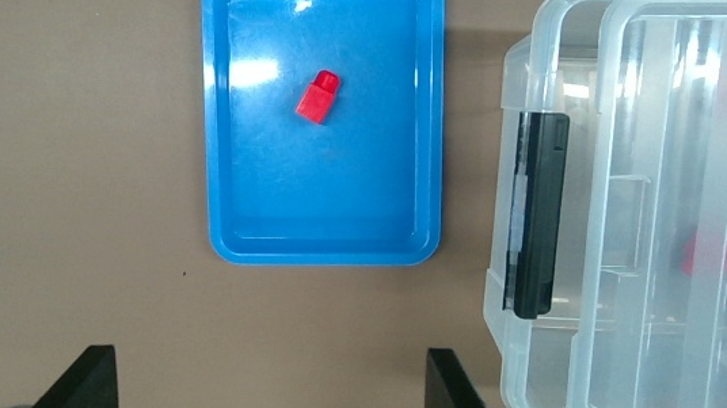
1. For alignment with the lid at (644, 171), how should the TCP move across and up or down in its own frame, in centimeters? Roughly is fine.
Go 31 cm right and 4 cm up.
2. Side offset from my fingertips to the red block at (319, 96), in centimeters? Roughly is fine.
It's 3 cm right.
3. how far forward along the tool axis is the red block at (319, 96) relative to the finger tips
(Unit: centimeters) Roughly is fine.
Still 43 cm.
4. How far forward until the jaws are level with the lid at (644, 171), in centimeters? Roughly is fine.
About 29 cm.
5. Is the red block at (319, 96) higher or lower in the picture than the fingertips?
The red block at (319, 96) is higher in the picture.
